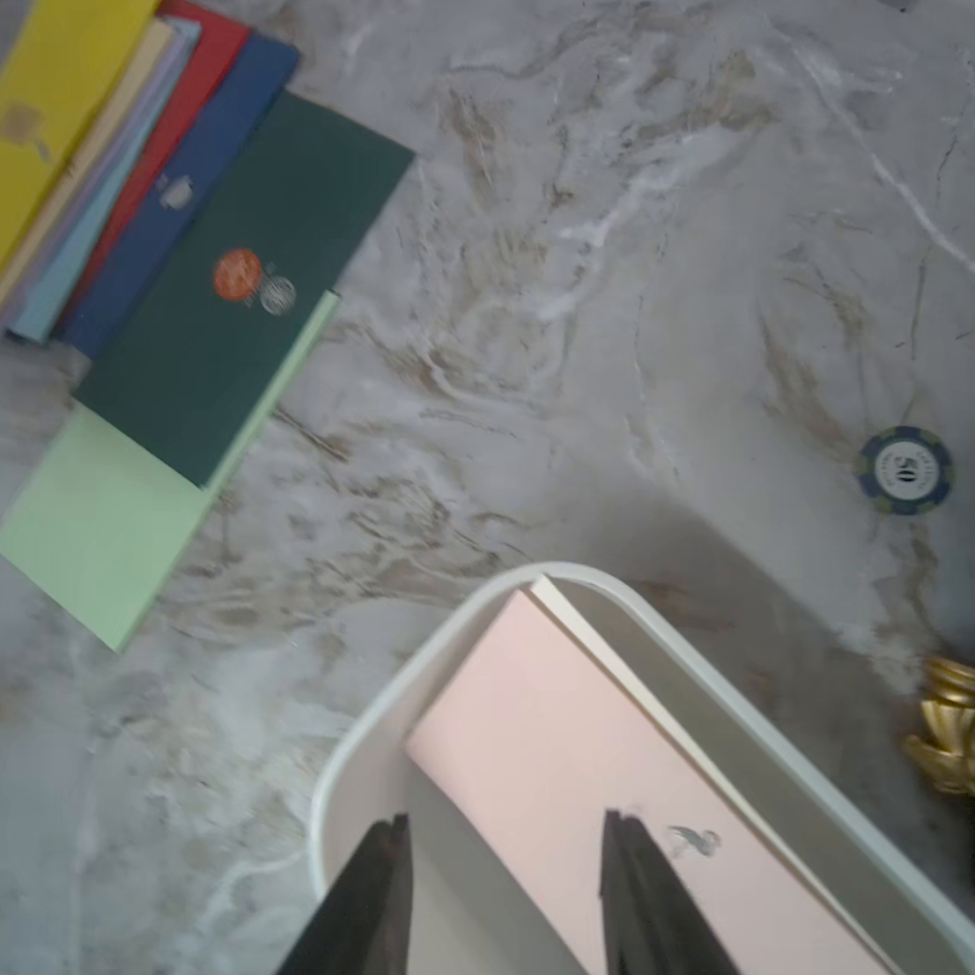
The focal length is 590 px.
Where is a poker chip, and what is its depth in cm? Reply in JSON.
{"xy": [903, 468], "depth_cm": 27.8}
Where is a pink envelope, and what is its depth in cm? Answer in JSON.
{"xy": [539, 747], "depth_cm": 22.8}
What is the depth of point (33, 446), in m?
0.355
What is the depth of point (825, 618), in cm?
27.2
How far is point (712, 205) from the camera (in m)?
0.317
